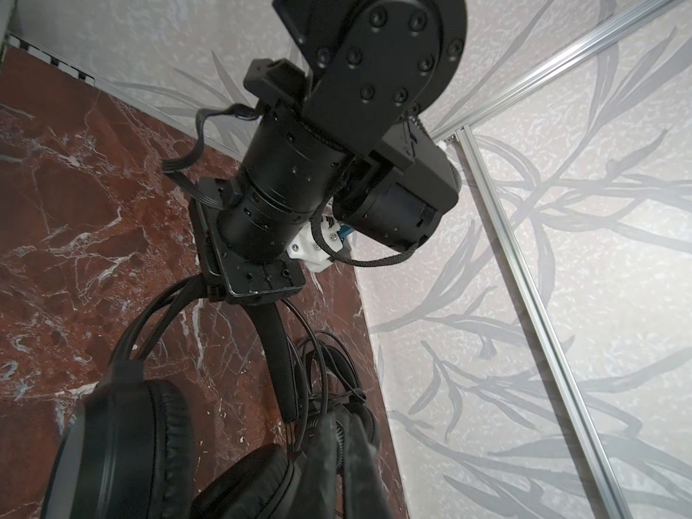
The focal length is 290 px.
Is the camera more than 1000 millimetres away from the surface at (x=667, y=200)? No
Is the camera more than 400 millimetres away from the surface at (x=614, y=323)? Yes
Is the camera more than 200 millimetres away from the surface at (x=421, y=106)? No
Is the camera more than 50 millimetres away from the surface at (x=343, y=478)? Yes
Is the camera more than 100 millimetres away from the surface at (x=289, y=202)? Yes
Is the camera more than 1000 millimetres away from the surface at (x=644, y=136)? No
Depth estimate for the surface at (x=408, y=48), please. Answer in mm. 116 millimetres
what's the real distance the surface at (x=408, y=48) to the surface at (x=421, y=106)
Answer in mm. 28 millimetres
